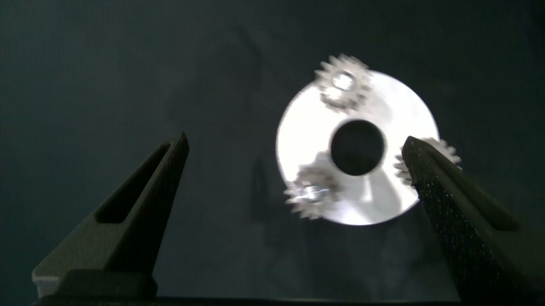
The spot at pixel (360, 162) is 0 cm above the work surface.
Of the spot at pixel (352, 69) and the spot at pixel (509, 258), the spot at pixel (352, 69) is lower.
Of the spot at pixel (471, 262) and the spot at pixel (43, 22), the spot at pixel (471, 262) is higher.
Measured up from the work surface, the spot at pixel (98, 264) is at 20 cm.
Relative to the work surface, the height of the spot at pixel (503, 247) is 18 cm.
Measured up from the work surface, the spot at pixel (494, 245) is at 18 cm.
